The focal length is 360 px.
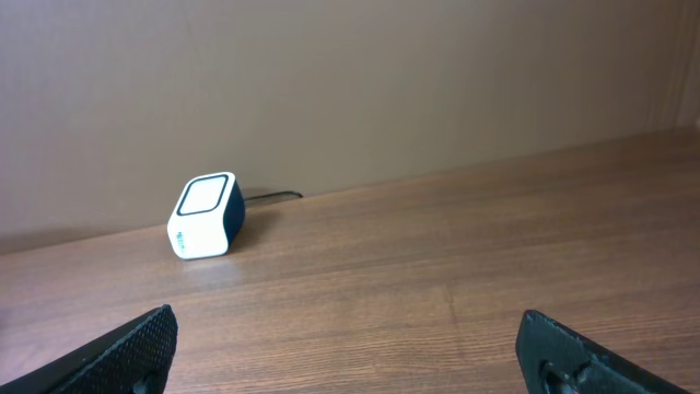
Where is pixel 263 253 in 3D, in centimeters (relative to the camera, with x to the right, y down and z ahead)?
(-11.9, 8.2, 50.5)

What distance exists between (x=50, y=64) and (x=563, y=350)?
0.747 m

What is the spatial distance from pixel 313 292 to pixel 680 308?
332 millimetres

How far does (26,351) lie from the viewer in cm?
41.7

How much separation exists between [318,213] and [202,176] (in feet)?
0.662

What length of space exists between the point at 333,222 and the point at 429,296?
219mm

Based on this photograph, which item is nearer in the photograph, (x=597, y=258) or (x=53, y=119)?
(x=597, y=258)

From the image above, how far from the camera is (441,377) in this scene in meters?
0.277

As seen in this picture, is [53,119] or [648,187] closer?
[648,187]

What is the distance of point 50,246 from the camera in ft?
2.308

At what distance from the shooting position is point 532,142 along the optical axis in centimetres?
60.1

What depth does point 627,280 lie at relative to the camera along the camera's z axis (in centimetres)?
32.4

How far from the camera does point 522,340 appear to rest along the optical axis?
92 mm

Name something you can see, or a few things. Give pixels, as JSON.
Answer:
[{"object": "thin dark cable", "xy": [289, 193]}]

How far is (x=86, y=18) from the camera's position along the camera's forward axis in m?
0.526

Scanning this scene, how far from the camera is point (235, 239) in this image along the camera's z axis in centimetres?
56.1

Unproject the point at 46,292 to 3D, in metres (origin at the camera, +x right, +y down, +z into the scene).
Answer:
(-0.458, 0.148, 0.536)

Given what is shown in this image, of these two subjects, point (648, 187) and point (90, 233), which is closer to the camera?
point (648, 187)
